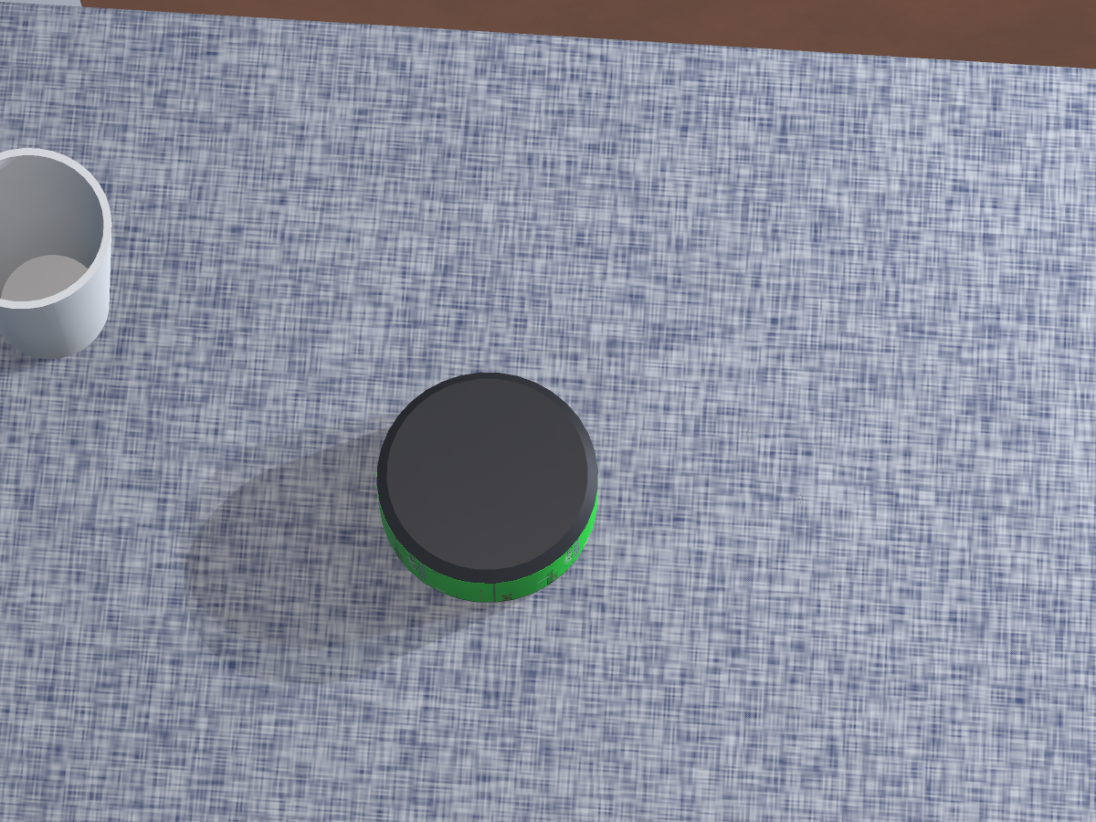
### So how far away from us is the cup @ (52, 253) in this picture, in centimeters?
The depth is 151 cm.

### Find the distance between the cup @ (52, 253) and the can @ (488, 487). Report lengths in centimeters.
The distance is about 21 cm.

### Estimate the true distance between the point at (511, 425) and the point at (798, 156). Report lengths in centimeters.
Around 17 cm, point to point.

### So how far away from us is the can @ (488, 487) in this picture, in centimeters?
144 cm.

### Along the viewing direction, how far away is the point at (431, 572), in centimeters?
That's 144 cm.

